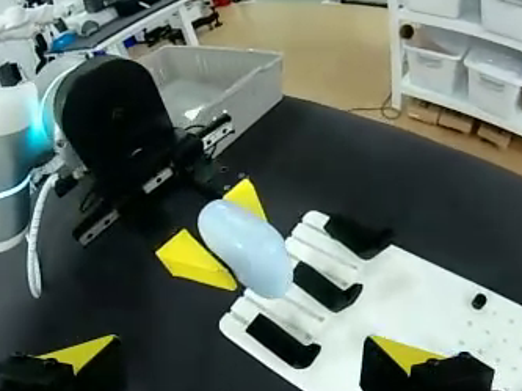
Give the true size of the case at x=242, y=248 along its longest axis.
roughly 5.7 centimeters
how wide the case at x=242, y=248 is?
roughly 2.7 centimeters
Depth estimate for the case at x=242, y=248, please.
roughly 14.9 centimeters
